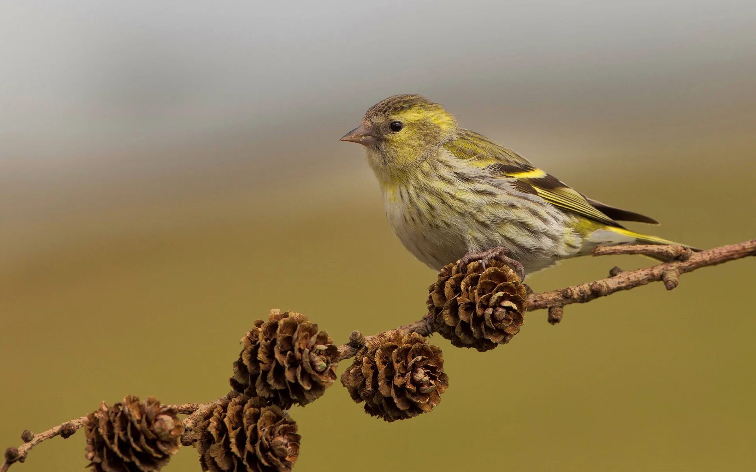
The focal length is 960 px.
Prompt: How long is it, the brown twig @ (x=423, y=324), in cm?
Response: 23.1 cm

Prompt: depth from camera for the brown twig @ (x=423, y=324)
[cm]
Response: 27.6 cm

